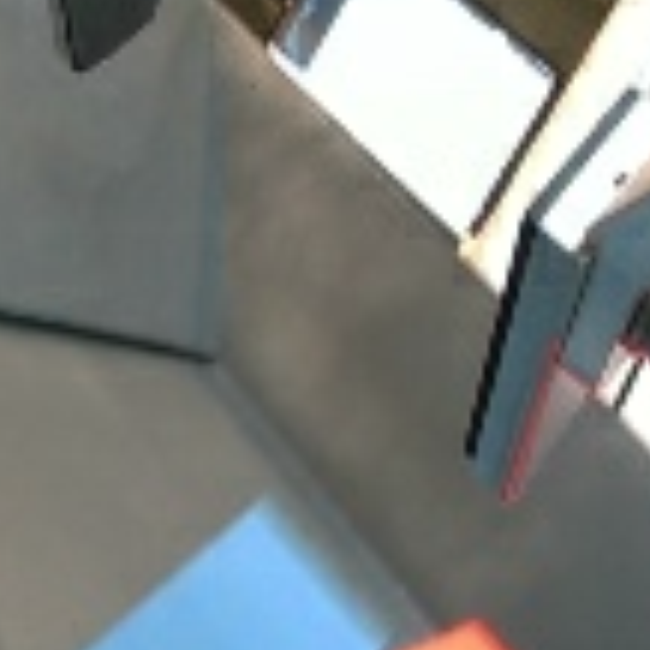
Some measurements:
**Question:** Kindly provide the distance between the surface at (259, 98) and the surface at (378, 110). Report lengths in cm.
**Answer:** approximately 162.7 cm

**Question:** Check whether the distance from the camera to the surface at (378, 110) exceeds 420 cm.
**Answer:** no

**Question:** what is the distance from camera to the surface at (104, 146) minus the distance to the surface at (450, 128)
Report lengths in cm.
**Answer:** approximately -166.6 cm

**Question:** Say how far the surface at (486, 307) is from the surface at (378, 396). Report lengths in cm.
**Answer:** approximately 8.1 cm

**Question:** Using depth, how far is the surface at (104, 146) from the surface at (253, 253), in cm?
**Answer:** approximately 14.3 cm

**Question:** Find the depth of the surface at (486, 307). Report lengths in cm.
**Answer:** approximately 60.8 cm

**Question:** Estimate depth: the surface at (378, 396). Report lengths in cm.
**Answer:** approximately 61.8 cm

